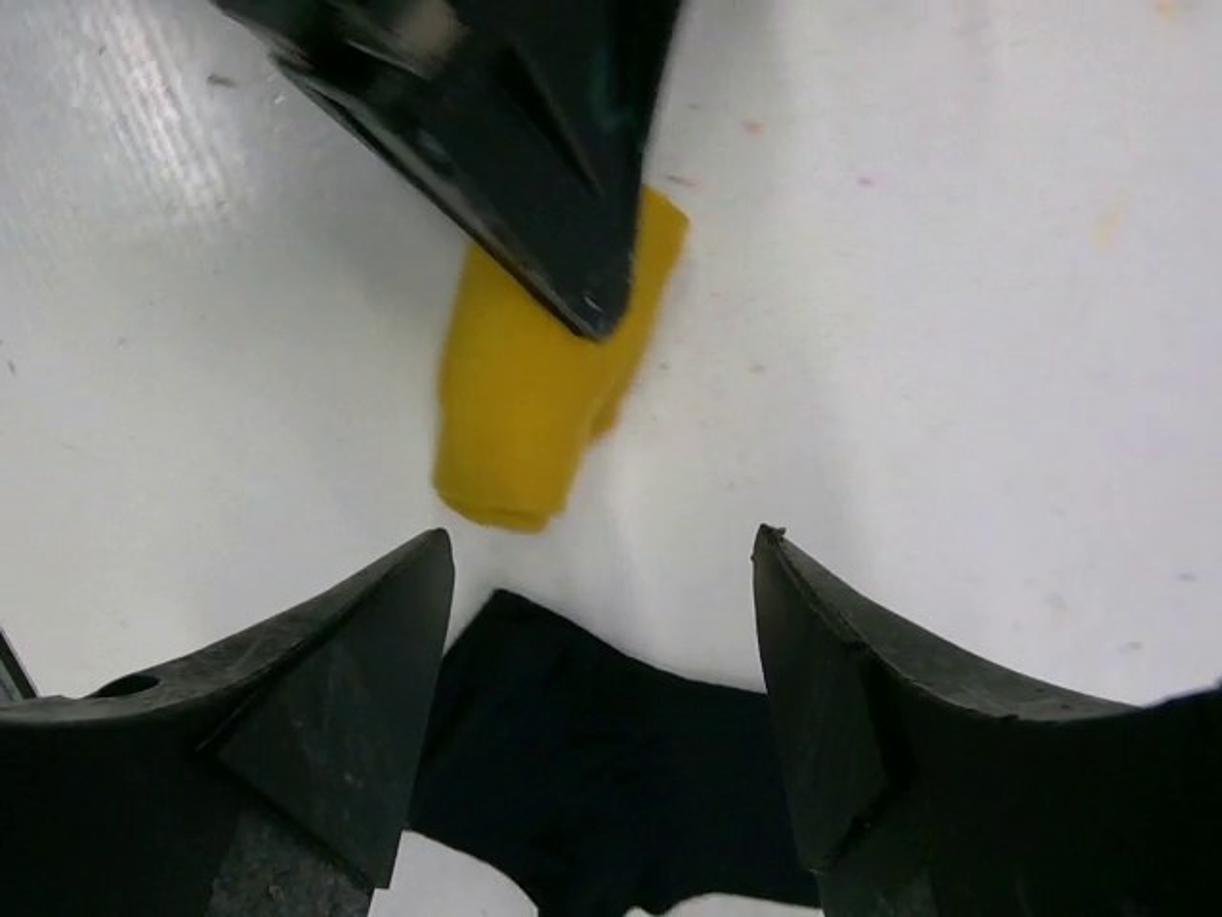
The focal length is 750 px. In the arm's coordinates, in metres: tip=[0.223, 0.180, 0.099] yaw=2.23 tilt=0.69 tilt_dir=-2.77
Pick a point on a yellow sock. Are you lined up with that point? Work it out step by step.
Yellow sock: at (531, 390)
Where the gripper would land if lowered vertically: (568, 489)
Offset right in the picture ~ -0.009 m
Offset up in the picture ~ 0.027 m
Picture right, in the arm's axes = (cos(yaw), sin(yaw)) = (cos(2.23), sin(2.23)) = (-0.612, 0.790)
Picture up, in the arm's axes = (-sin(yaw), cos(yaw)) = (-0.790, -0.612)
Move = offset right * picture right + offset up * picture up = -0.009 * (-0.612, 0.790) + 0.027 * (-0.790, -0.612) = (-0.016, -0.024) m
Goal = tip + move = (0.223, 0.180) + (-0.016, -0.024) = (0.207, 0.156) m
Distance to move = sqrt((-0.016)**2 + (-0.024)**2) = 0.029 m
Lined up (within 0.02 m)? 0.029 >= 0.02, so no
